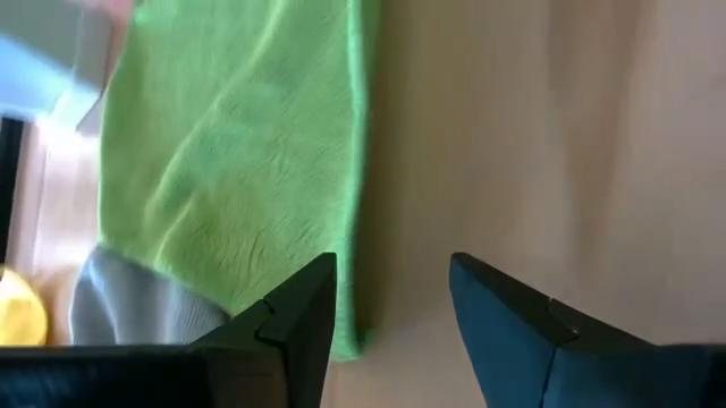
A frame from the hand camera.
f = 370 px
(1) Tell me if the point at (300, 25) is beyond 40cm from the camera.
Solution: No.
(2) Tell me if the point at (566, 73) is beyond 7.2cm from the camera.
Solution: Yes.
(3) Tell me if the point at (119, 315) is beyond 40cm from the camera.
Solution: No.
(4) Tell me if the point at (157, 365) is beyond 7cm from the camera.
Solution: No.
